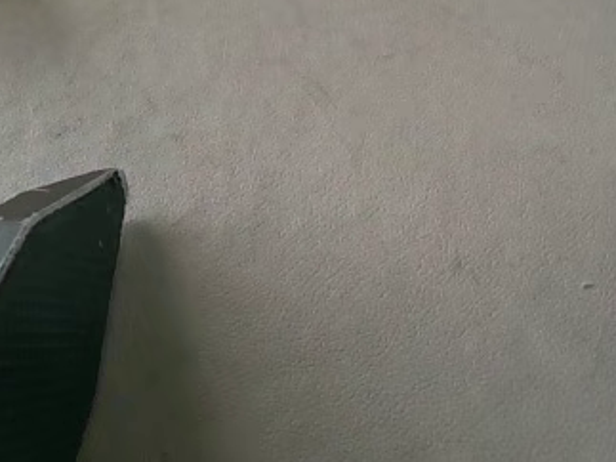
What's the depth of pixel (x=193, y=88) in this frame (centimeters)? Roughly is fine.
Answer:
From the lens, pixel (x=193, y=88) is about 12 cm away.
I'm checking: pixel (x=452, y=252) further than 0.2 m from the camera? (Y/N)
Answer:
N
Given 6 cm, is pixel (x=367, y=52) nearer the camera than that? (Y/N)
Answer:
N
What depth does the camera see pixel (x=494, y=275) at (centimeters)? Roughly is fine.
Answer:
Pixel (x=494, y=275) is at a depth of 10 cm.
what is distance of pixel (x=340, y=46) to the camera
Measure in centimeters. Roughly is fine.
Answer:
From the lens, pixel (x=340, y=46) is about 13 cm away.
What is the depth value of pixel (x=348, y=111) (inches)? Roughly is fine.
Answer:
Pixel (x=348, y=111) appears at a camera distance of 5 in.
